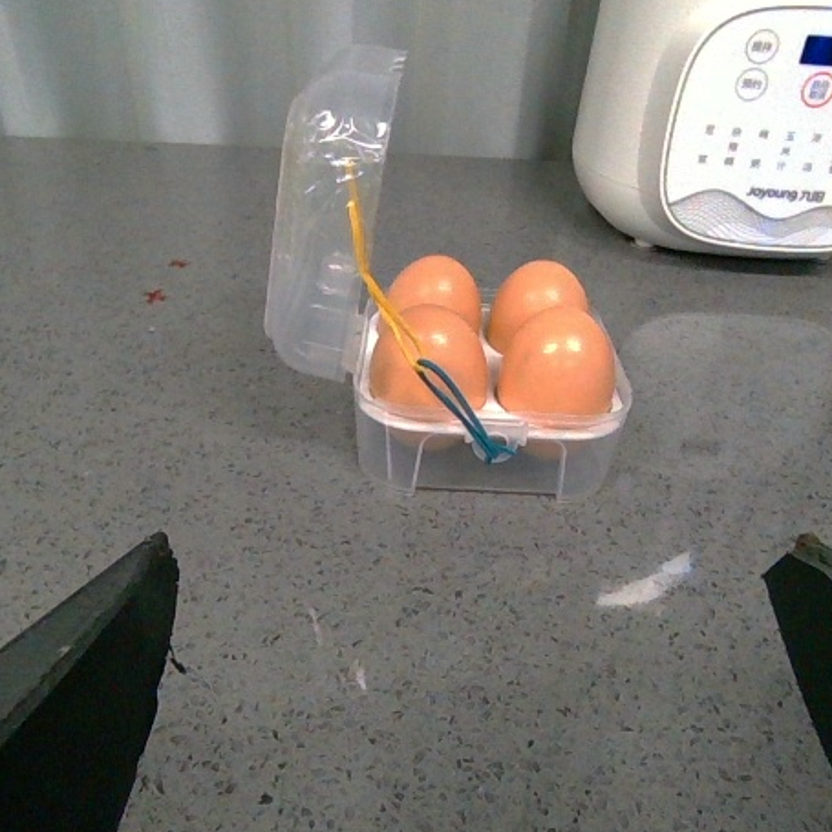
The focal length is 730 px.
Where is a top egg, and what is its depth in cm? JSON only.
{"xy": [542, 286], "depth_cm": 28.9}
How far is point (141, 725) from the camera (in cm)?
9.0
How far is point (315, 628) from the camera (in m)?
0.214
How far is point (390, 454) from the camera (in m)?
0.260
